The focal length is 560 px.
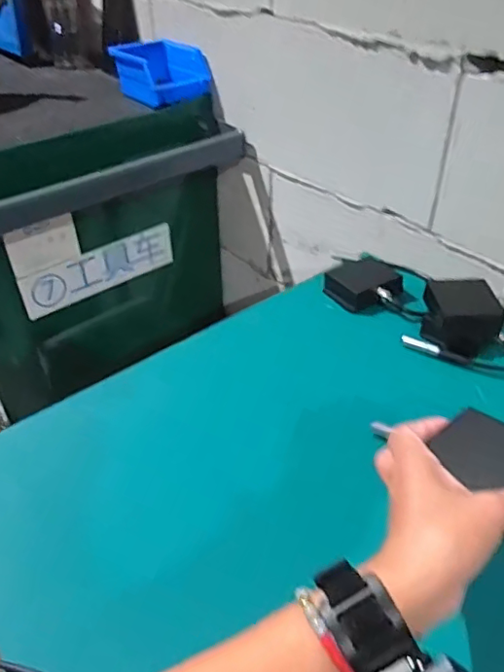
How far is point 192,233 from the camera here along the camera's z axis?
4.077ft

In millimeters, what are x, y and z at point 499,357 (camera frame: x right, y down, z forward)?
(266, 23, 604)

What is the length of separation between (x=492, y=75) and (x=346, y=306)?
11.03 inches

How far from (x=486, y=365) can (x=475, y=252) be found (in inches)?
5.60

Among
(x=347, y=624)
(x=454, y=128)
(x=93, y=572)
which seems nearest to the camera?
(x=347, y=624)

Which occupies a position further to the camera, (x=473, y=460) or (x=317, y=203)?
(x=317, y=203)

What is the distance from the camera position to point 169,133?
3.081 feet

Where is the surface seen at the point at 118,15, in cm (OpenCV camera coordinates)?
(-24.6, -58.8, 105.7)

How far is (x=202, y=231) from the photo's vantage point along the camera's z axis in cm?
123.9

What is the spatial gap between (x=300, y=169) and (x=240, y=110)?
0.469ft

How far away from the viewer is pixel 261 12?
2.515ft

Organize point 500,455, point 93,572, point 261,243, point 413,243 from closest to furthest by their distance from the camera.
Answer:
point 500,455 → point 93,572 → point 413,243 → point 261,243

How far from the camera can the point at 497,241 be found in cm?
63.6

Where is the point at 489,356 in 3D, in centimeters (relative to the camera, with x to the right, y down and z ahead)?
(25.6, 2.2, 60.6)

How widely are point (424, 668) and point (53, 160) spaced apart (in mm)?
816

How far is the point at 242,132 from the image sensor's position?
2.952 feet

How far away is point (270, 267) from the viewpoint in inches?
39.66

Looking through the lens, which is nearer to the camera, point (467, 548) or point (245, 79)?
point (467, 548)

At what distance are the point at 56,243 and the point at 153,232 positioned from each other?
17.0 centimetres

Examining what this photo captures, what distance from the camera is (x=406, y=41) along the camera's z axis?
2.084ft

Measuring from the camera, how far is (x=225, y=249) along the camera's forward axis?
43.35 inches
